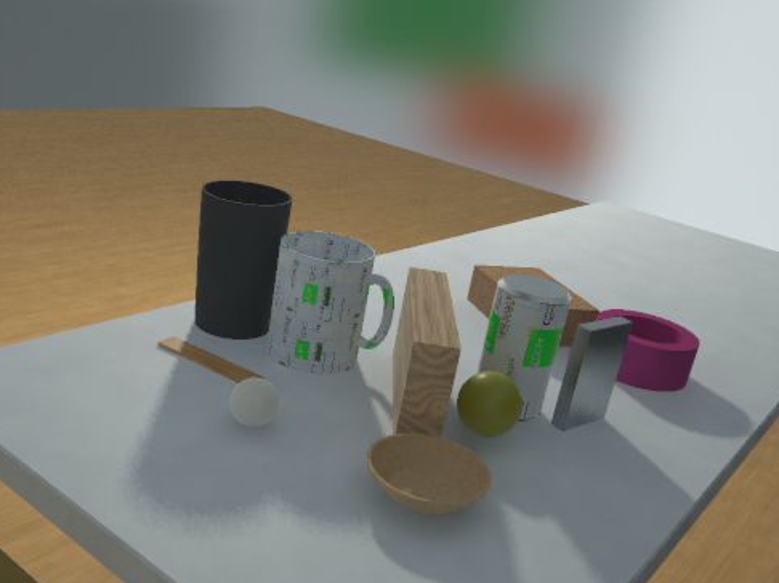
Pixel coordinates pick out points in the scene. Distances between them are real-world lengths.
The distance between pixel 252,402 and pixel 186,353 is 15 centimetres.
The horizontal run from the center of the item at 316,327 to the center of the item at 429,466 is 24 centimetres.
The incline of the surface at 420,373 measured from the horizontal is 90°.
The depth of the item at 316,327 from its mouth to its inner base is 11 centimetres.
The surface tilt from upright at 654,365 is 0°.
